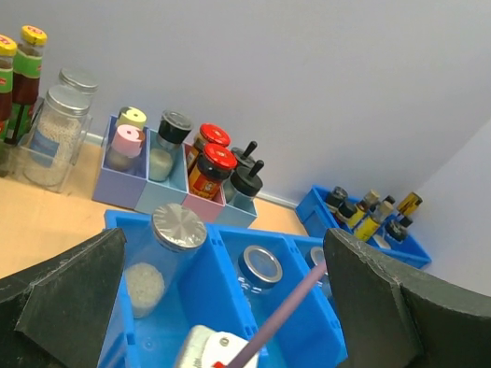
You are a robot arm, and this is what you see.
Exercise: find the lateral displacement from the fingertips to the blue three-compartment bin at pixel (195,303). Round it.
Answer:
5 cm left
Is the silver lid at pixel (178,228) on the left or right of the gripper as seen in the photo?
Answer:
left
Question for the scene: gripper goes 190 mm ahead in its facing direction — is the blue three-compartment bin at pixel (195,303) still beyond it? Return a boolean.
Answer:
false
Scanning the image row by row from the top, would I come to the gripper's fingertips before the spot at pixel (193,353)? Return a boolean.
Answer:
true
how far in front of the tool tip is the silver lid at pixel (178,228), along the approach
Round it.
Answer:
approximately 15 cm
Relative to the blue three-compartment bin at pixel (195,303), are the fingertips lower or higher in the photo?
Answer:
higher
